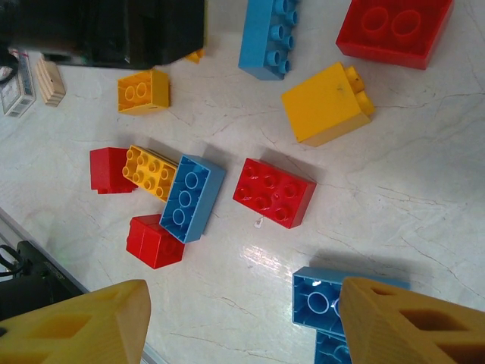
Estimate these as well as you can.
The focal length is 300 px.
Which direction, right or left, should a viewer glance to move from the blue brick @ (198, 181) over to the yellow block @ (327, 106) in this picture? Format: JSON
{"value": "right"}
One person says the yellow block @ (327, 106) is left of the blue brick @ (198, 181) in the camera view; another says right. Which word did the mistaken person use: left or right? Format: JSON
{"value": "left"}
